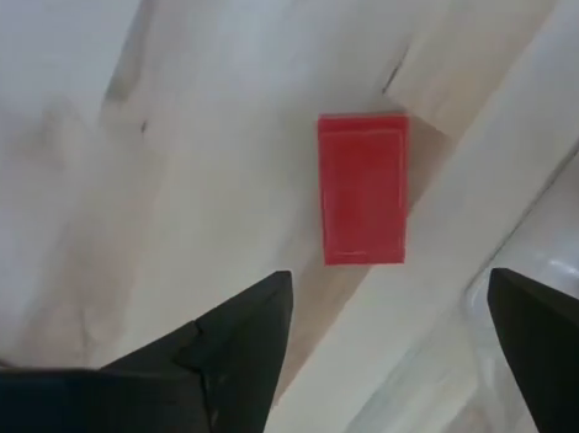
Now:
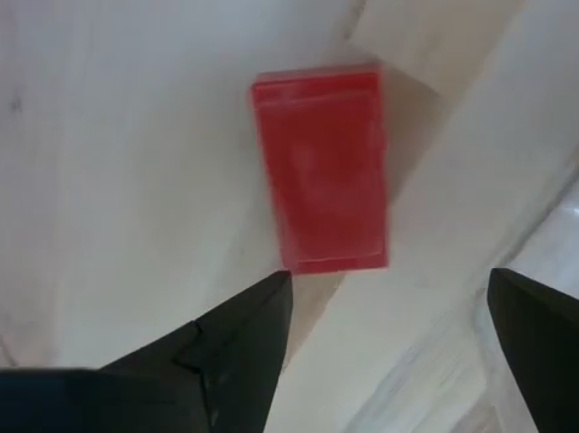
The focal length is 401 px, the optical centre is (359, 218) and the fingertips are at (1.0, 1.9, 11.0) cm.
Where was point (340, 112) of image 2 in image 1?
[378, 143]
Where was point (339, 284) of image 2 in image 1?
[364, 278]
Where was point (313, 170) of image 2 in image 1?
[354, 184]
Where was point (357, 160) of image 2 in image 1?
[387, 178]
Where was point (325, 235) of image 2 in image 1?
[360, 233]
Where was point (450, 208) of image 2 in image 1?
[452, 218]
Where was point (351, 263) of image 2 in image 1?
[378, 258]
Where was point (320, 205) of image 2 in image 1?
[358, 210]
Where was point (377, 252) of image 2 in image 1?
[398, 250]
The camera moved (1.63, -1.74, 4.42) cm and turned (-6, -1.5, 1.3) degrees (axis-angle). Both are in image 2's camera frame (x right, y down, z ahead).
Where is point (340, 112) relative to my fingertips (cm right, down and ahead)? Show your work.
Match in image 1: (378, 143)
Lens distortion: small
Without the rotation = (378, 143) rotated by (6, 1.5, -1.3) degrees = (387, 98)
Shift in x = 387 - 340 = 47 px
Pixels from centre = 387 - 359 = 28 px
Depth = (focal length * move right - pixels from centre * move ahead) / shift = (401 * 1.63 - 28 * 4.42) / 47 = (653.63 - 123.76) / 47 = 529.87 / 47 = 11.3 cm
Right of the camera = (x - centre x) * depth / focal length = (340 - 359) * 11.3 / 401 = -0.5 cm
Down from the camera = (y - centre y) * depth / focal length = (112 - 218) * 11.3 / 401 = -3.0 cm
From the fingertips = (right, down, depth) - fingertips = (-0.5, -3.0, 11.3) - (1.0, 1.9, 11.0) = (-1.5, -4.9, 0.3) cm
If I closed now, would that point be between the fingertips? no
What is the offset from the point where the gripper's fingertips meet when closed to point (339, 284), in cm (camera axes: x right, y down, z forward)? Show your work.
Match in image 1: (364, 278)
Lens distortion: small
Without the rotation = (364, 278) rotated by (6, 1.5, -1.3) degrees = (375, 235)
Shift in y = 235 - 284 = -49 px
Pixels from centre = 235 - 218 = 17 px
Depth = (focal length * move down - pixels from centre * move ahead) / shift = (401 * (-1.74) - 17 * 4.42) / (-49) = (-697.74 - 75.14) / (-49) = -772.88 / (-49) = 15.8 cm
Right of the camera = (x - centre x) * depth / focal length = (339 - 359) * 15.8 / 401 = -0.8 cm
Down from the camera = (y - centre y) * depth / focal length = (284 - 218) * 15.8 / 401 = 2.6 cm
From the fingertips = (right, down, depth) - fingertips = (-0.8, 2.6, 15.8) - (1.0, 1.9, 11.0) = (-1.8, 0.7, 4.8) cm
If I closed now, would that point be between the fingertips? no
